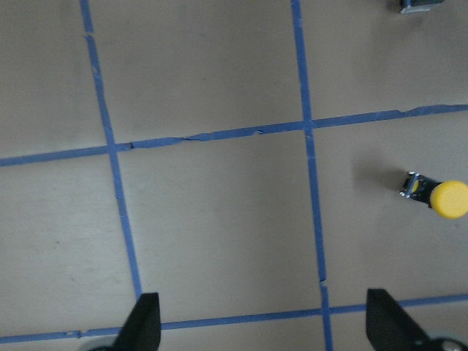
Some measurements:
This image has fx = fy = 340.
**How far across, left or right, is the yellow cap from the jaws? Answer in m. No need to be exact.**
0.20 m right

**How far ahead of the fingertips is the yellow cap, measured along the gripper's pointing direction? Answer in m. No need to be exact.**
0.17 m

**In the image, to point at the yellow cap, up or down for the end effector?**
up

